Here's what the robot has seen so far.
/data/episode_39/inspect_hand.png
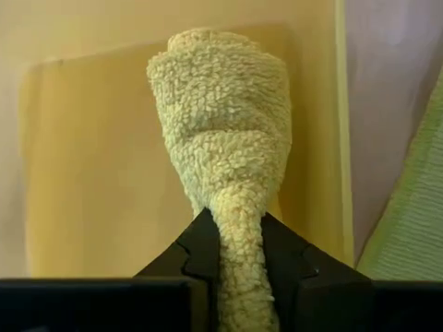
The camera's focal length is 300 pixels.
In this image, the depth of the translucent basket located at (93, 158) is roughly 15.2 centimetres.
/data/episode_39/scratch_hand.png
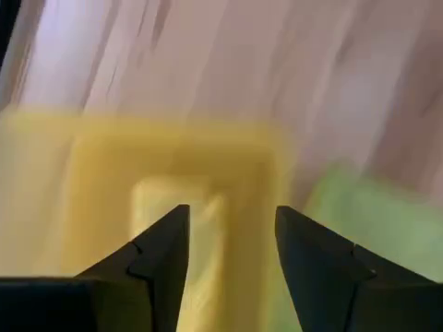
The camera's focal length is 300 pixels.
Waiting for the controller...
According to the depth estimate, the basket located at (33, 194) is 23.9 centimetres from the camera.
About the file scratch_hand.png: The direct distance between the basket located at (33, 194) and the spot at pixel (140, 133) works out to 10.6 centimetres.
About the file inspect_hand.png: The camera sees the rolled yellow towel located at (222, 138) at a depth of 10.1 centimetres.
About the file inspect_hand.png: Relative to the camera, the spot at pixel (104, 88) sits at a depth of 14.7 centimetres.
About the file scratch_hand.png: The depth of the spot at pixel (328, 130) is 20.4 centimetres.
